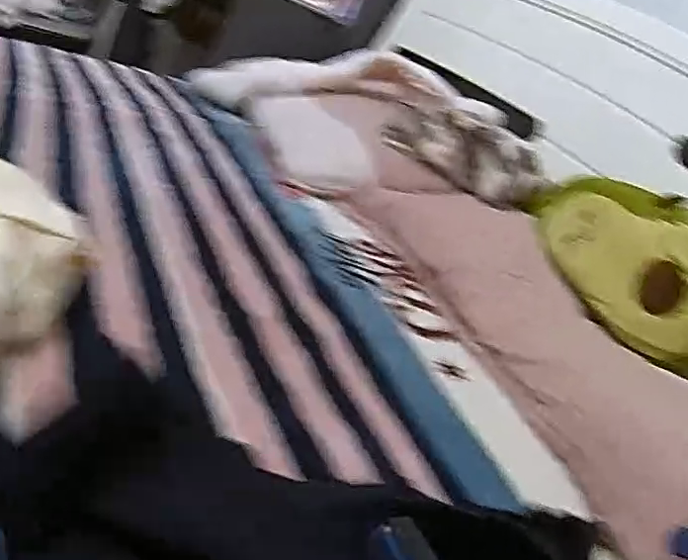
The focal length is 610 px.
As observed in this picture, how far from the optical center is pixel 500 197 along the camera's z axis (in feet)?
3.156

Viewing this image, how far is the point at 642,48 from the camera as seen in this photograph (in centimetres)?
105.3

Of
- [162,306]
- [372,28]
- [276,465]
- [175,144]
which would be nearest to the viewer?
[276,465]

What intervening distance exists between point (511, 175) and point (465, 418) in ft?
1.698

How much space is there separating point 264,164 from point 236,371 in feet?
1.920

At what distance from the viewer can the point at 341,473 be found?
1.302ft

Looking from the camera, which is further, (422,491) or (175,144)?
(175,144)

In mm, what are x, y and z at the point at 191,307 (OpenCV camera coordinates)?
(-126, 22, 489)

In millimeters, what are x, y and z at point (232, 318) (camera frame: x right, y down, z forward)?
(-94, 32, 508)

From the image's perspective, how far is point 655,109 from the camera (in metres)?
1.013

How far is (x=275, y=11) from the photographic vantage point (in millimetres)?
1460

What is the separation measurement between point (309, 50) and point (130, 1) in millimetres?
1117

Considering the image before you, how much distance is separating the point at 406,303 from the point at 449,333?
0.063 meters

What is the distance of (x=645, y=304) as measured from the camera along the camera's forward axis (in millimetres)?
804

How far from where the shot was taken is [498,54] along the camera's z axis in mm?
1312

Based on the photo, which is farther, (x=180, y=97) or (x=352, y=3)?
(x=352, y=3)

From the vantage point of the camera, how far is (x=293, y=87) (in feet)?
3.860

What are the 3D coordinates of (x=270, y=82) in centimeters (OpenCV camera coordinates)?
(-13.1, -39.8, 117.3)

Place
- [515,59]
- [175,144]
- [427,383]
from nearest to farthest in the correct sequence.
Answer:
[427,383] → [175,144] → [515,59]

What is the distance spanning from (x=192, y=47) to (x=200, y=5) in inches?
13.25

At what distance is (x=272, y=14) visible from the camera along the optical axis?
146.2cm

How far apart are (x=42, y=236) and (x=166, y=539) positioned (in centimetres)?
20.5
